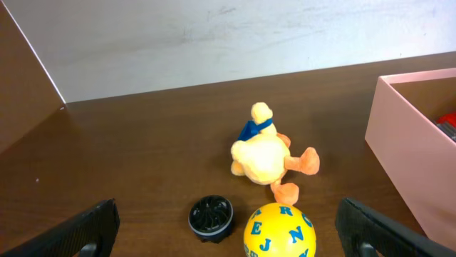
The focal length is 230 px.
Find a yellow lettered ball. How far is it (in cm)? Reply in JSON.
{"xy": [279, 232], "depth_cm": 20.6}
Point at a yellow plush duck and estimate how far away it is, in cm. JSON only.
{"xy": [263, 160], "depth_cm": 28.5}
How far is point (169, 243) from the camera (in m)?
0.267
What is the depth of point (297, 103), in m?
0.476
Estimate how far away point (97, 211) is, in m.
0.082
